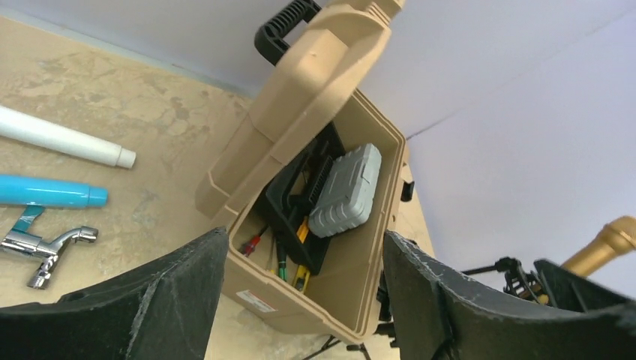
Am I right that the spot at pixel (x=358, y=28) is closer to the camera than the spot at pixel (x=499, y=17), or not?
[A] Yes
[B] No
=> [A] Yes
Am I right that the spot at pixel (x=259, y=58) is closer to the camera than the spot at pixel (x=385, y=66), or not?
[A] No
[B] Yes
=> [B] Yes
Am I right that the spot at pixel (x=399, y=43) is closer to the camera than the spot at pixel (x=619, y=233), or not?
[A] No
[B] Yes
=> [A] No
